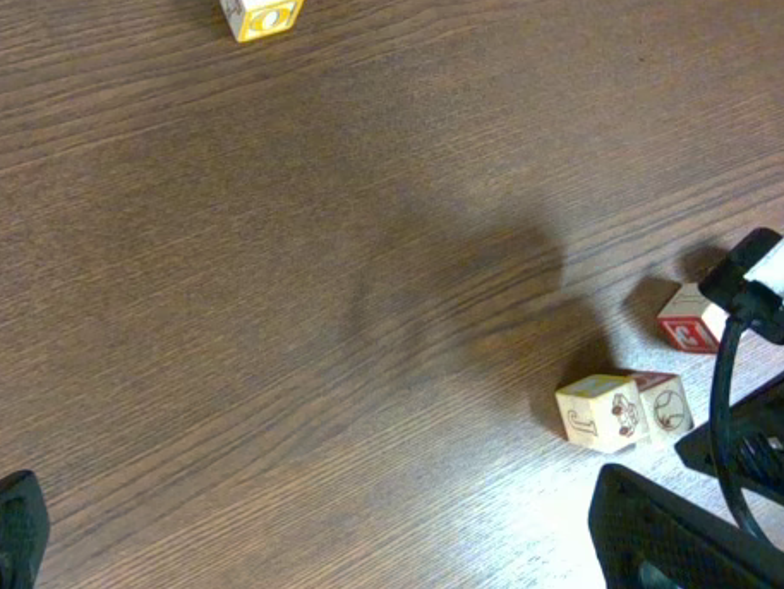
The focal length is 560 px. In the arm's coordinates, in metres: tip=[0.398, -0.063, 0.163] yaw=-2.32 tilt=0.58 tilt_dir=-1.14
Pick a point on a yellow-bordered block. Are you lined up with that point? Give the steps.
Yellow-bordered block: pixel (258, 18)
Where the gripper would land: (229, 400)
Gap right in the picture ≈ 0.006 m
Gap up in the picture ≈ 0.175 m
Picture right, in the arm's axes = (cos(yaw), sin(yaw)) = (cos(-2.32), sin(-2.32)) = (-0.681, -0.732)
Picture up, in the arm's axes = (-sin(yaw), cos(yaw)) = (0.732, -0.681)
Move = gap right × picture right + gap up × picture up = 0.006 × (-0.681, -0.732) + 0.175 × (0.732, -0.681) = (0.124, -0.124) m
Target = tip + move = (0.398, -0.063) + (0.124, -0.124) = (0.522, -0.187) m
Distance to move = √(0.124² + (-0.124)²) = 0.175 m
Lined up (within 0.02 m)? 0.175 ≥ 0.02, so no
